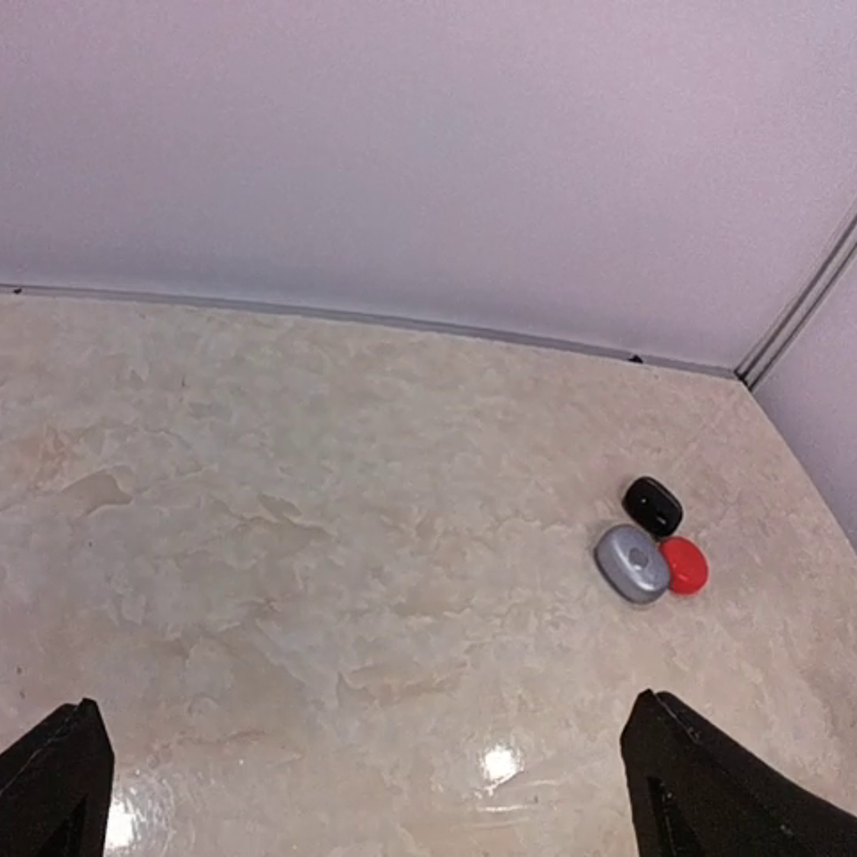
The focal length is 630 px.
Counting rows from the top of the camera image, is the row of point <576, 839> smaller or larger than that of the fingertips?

Larger

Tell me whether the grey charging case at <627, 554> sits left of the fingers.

Nope

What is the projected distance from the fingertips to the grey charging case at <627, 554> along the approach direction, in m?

0.273m

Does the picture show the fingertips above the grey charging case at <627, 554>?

Nope

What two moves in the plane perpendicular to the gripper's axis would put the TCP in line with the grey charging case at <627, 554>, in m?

0.194m to the right, then 0.177m down

